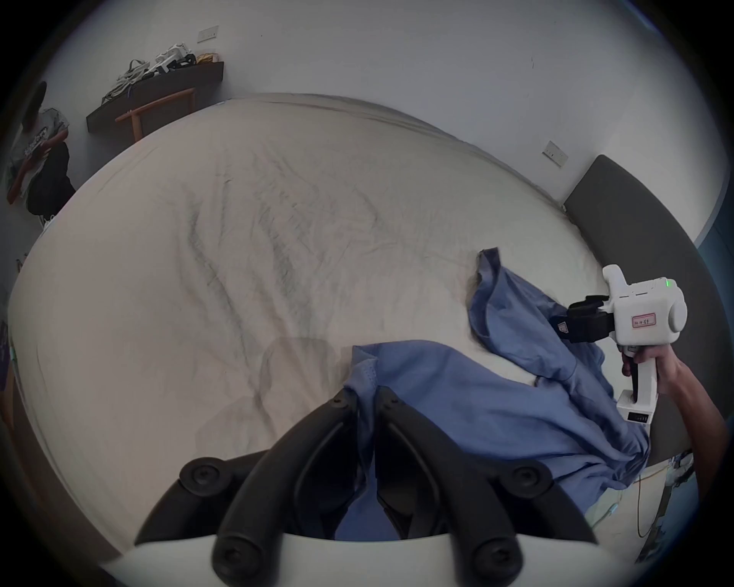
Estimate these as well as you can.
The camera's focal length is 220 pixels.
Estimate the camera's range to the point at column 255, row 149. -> The depth is 0.315 m.
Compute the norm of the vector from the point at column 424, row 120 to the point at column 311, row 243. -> Somewhere around 1.104 m.
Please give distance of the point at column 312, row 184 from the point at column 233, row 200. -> approx 0.113 m
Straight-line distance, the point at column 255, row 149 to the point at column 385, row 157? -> Around 0.265 m, point to point.
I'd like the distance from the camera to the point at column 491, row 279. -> Close to 0.234 m.
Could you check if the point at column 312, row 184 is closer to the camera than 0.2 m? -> no
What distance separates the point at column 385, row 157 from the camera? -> Close to 0.406 m.
